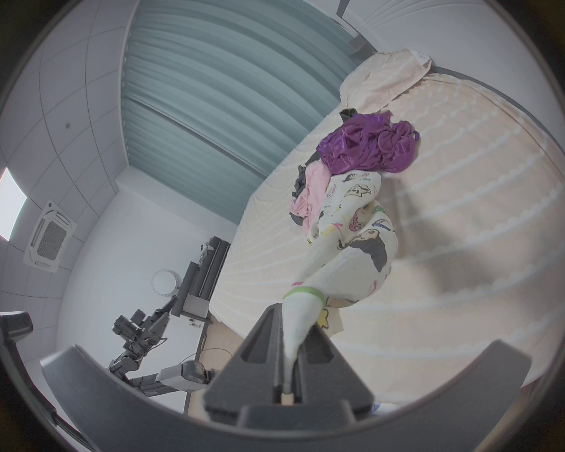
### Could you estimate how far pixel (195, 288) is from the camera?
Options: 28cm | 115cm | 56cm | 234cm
234cm

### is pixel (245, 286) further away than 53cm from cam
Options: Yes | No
Yes

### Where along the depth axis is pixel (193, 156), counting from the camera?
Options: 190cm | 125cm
190cm

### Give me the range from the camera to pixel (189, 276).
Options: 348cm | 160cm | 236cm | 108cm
236cm

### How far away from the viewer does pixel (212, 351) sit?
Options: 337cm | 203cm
203cm

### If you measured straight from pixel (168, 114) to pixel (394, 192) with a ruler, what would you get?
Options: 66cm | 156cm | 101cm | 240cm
240cm

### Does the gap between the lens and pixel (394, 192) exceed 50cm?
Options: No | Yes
No

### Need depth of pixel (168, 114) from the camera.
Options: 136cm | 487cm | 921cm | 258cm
136cm

